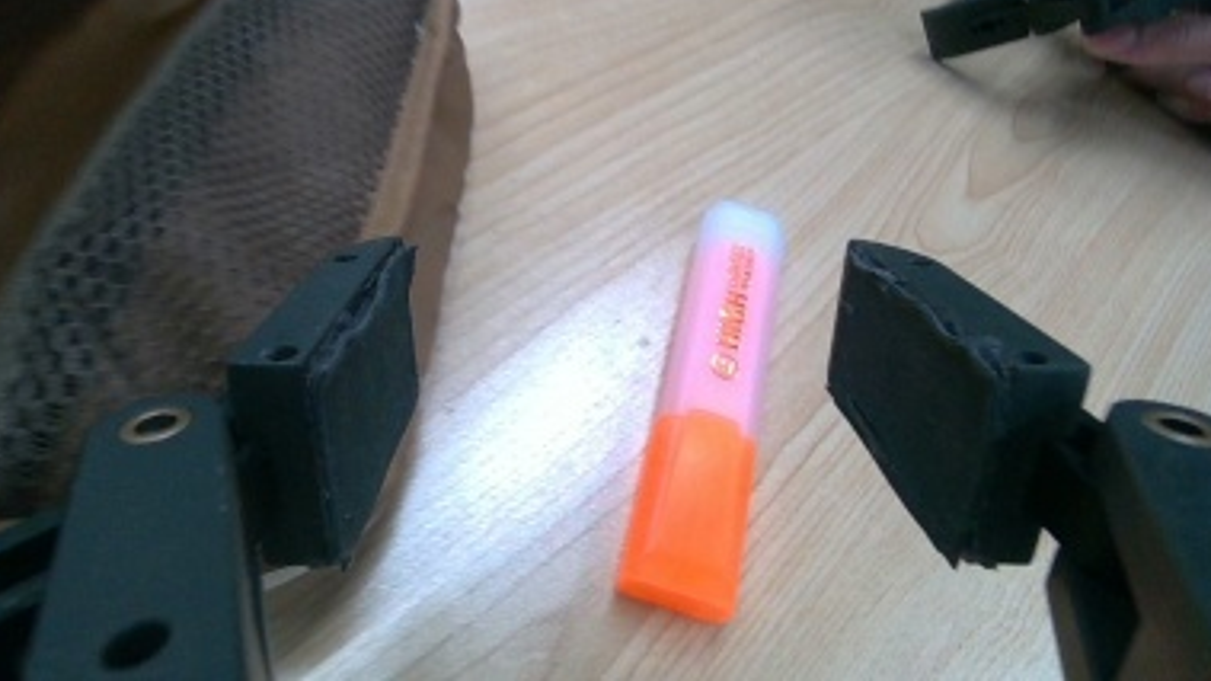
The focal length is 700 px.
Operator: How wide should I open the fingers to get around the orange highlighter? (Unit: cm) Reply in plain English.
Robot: 2.2 cm wide.
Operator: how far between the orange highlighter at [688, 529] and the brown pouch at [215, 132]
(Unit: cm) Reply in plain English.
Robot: Looks like 13.0 cm.
